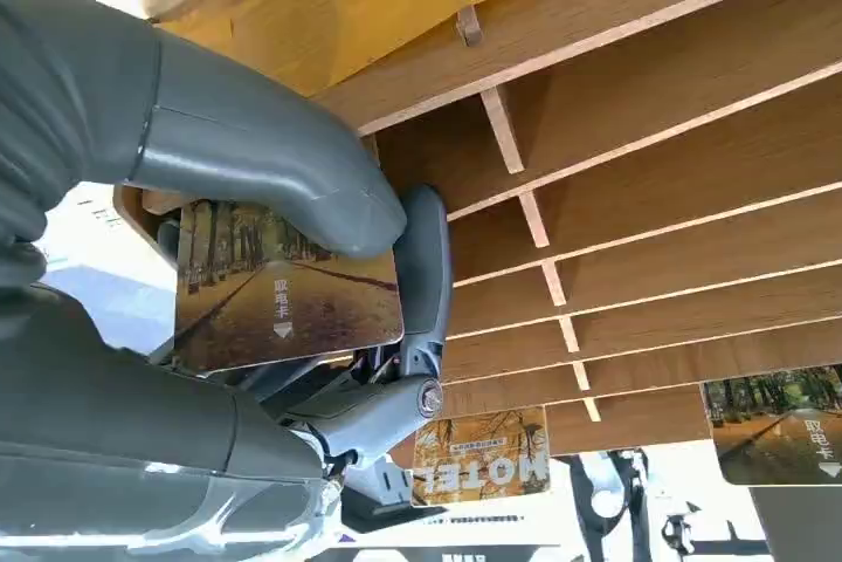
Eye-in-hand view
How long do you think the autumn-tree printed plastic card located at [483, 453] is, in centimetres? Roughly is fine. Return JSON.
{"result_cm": 6}
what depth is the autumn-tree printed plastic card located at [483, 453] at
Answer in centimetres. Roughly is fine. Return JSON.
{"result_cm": 20}
